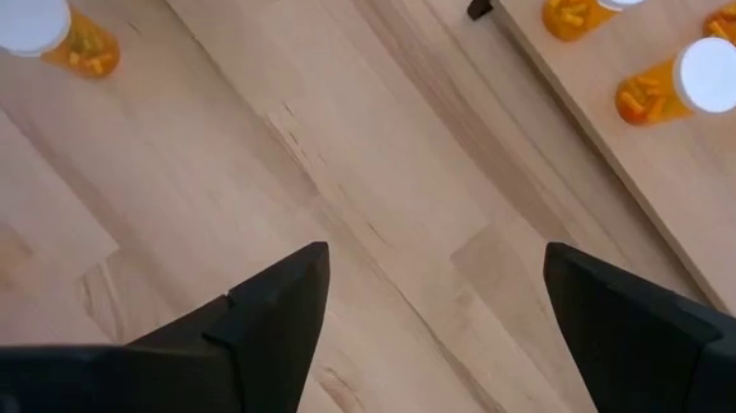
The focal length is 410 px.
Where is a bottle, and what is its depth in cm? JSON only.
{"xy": [48, 32], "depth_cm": 24.0}
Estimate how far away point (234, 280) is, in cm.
30.9
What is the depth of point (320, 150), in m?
0.321
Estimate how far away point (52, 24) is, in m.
0.240
